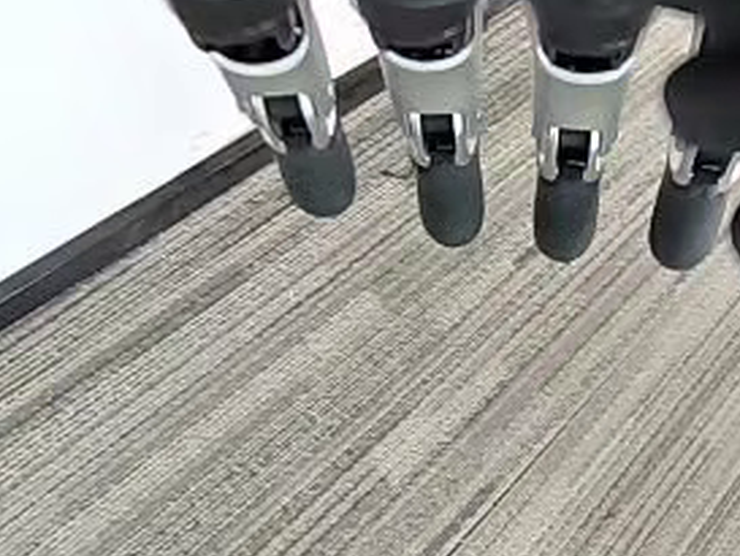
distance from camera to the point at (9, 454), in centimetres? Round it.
61 centimetres.
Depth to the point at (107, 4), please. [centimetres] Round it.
59 centimetres.
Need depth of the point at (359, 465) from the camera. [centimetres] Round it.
68 centimetres.
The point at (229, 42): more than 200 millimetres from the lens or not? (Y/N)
N.
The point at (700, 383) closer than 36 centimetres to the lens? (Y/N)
N.
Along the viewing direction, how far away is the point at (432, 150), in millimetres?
178 millimetres.
